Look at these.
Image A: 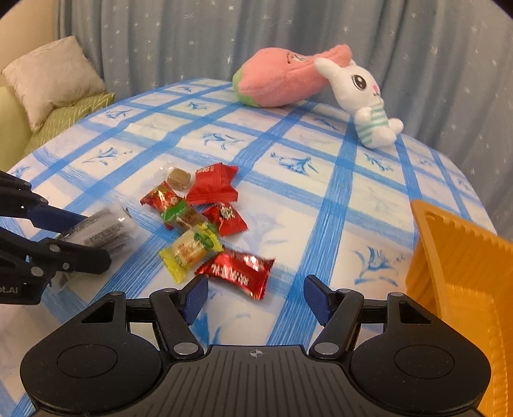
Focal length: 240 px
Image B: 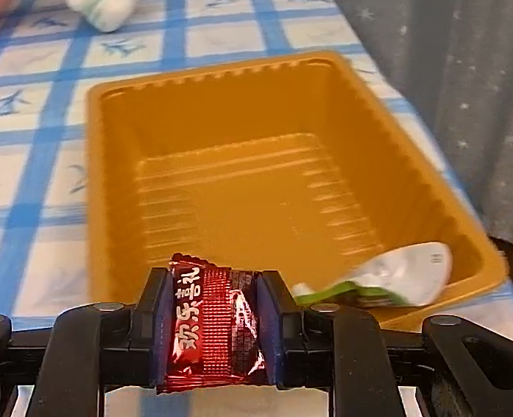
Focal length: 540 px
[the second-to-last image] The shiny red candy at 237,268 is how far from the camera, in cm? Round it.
The distance from the camera to the shiny red candy at 237,268 comes out to 16 centimeters.
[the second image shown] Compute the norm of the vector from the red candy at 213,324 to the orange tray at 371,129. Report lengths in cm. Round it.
A string stretched from the red candy at 213,324 to the orange tray at 371,129 would measure 29 centimeters.
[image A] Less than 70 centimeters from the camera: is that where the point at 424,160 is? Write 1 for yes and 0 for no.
1
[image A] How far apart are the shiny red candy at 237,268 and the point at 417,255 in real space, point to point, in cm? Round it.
The 3D distance between the shiny red candy at 237,268 and the point at 417,255 comes to 14 centimeters.
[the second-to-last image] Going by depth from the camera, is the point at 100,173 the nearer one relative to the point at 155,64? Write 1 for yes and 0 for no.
1
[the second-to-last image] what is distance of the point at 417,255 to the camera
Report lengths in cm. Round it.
The point at 417,255 lies at roughly 16 centimeters from the camera.
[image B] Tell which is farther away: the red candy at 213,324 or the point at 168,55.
Of the pair the red candy at 213,324 and the point at 168,55, the one farther out is the point at 168,55.
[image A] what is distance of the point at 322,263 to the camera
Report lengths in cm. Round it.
By my estimate, the point at 322,263 is 19 centimeters from the camera.
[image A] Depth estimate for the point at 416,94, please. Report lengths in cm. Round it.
The range from the camera to the point at 416,94 is 44 centimeters.
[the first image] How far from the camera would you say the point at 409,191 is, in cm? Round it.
The camera is separated from the point at 409,191 by 30 centimeters.
